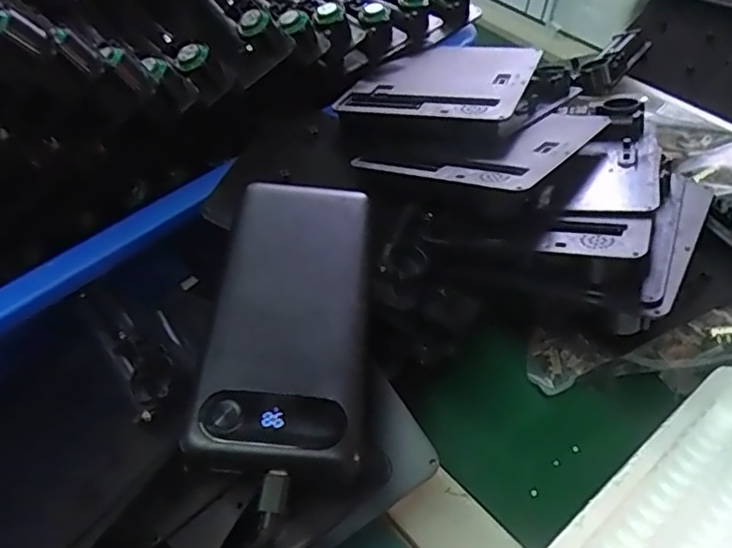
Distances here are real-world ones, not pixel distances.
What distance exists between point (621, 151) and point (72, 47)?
30.4cm

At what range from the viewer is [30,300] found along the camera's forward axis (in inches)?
11.70

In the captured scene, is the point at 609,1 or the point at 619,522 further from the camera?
the point at 609,1

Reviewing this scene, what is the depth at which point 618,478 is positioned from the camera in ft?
0.974

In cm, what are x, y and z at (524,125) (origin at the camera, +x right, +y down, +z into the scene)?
(10.0, -9.4, 38.2)

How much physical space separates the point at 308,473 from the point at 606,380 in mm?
219

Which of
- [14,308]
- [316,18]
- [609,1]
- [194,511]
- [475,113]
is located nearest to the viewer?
[194,511]

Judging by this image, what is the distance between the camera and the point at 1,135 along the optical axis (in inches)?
11.36

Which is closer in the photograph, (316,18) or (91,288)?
(91,288)

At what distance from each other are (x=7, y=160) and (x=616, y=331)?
30.9 cm

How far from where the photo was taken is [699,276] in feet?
1.126

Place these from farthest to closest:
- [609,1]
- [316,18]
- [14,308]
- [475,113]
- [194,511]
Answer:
[609,1] > [316,18] > [475,113] > [14,308] > [194,511]

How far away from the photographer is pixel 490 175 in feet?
1.024

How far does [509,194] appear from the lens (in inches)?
12.40

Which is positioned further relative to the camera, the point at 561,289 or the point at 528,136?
the point at 528,136

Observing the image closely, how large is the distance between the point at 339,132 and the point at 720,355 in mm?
265

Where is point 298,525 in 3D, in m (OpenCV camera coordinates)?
(-0.031, 0.113, 0.272)

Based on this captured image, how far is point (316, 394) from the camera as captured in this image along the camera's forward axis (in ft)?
0.807

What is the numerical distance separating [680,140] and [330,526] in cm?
34.6

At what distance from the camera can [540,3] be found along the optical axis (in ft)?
2.169

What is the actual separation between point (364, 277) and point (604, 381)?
0.178 meters

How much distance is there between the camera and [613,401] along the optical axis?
37.2 centimetres

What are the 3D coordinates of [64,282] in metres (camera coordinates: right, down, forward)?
(-0.153, 0.005, 0.307)
